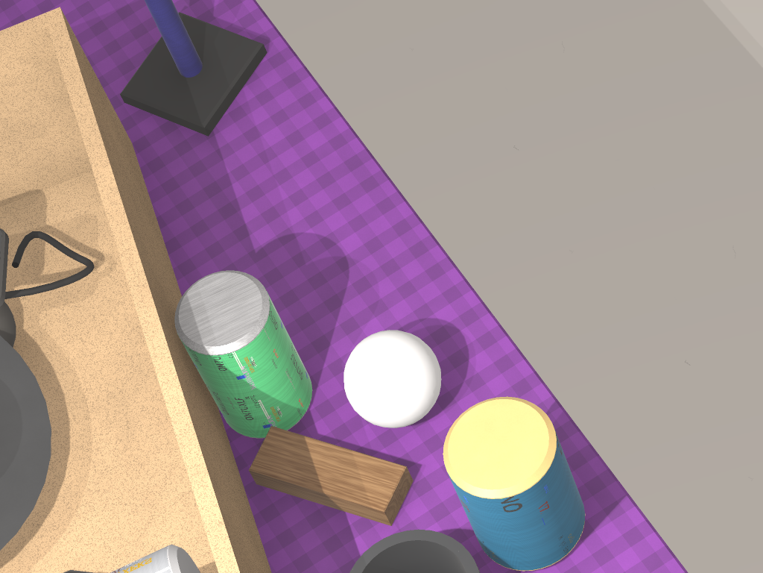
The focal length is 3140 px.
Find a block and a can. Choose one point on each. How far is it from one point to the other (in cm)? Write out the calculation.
Block: at (331, 475), depth ~ 212.5 cm
Can: at (514, 483), depth ~ 198.6 cm
Difference in the image plane ~ 11.8 cm
Depth difference = 212.5 - 198.6 = 13.9 cm
Distance = sqrt(difference in the image plane**2 + depth difference**2) = sqrt(11.8**2 + 13.9**2) = 18.2 cm
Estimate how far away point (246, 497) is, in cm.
215.1
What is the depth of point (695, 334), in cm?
293.0
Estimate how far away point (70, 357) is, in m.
2.25
